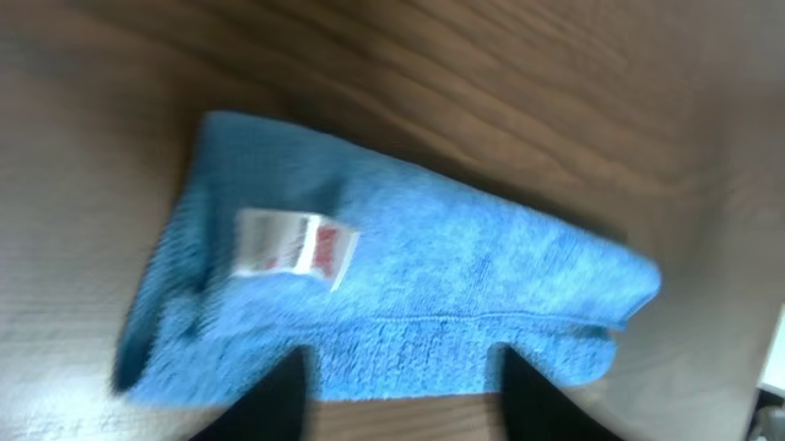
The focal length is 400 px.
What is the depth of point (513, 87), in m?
0.218
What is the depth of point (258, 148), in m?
0.131
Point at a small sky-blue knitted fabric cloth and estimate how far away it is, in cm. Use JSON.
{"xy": [475, 275], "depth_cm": 20.5}
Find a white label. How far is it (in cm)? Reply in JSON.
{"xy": [296, 243], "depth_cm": 13.1}
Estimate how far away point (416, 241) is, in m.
0.175
